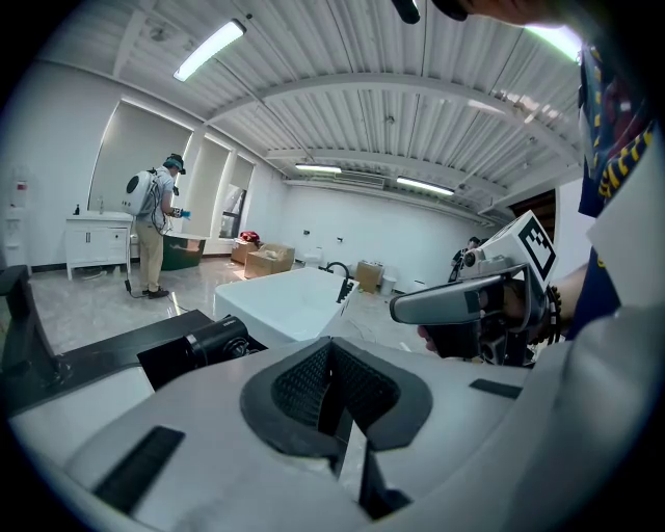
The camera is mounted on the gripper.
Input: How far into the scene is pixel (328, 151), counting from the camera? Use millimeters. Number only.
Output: 2993
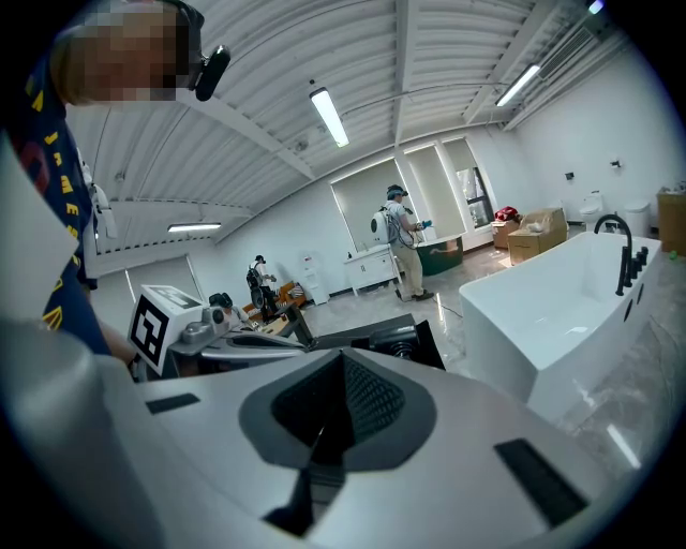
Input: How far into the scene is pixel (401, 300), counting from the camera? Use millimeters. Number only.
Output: 2385
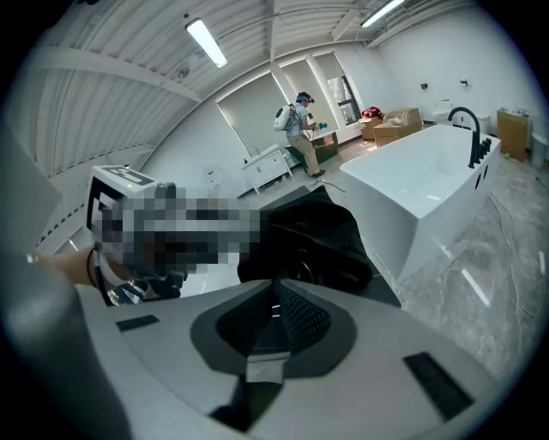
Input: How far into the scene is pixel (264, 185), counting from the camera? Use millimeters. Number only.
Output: 3341
